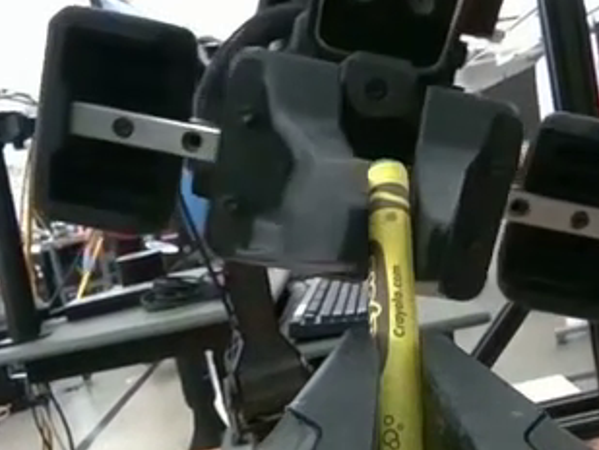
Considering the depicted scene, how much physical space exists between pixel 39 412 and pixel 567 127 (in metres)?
1.135

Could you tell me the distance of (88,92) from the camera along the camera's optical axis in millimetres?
185

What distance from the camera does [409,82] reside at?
0.633 feet

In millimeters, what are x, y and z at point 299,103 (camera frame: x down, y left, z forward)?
(-31, 0, 164)

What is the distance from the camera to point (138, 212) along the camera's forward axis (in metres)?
0.195

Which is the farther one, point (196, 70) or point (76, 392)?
point (76, 392)

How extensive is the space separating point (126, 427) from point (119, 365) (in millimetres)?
2534

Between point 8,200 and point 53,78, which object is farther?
point 8,200

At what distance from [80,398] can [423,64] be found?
4.161m

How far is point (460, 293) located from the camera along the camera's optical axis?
175mm

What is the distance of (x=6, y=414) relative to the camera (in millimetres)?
4085

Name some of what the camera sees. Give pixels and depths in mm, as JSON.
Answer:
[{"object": "yellow-green crayon", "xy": [388, 268], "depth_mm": 104}]

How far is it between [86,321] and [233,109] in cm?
105.4

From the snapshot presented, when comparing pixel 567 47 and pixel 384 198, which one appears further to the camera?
pixel 567 47

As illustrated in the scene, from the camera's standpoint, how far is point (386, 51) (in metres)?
0.202

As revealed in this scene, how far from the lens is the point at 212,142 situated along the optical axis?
0.181 m

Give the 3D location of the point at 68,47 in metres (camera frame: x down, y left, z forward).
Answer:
(-0.048, 0.063, 0.179)

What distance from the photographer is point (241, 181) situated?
0.171 metres
